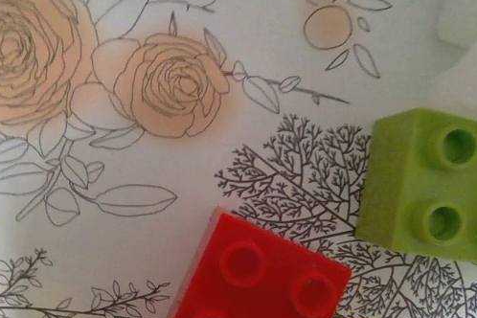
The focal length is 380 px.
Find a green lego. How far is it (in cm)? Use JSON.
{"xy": [438, 192], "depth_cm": 8.0}
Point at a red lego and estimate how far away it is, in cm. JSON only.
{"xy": [257, 304], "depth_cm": 8.0}
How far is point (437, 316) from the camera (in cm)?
10.2
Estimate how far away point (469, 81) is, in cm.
9.1
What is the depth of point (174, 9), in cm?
9.4
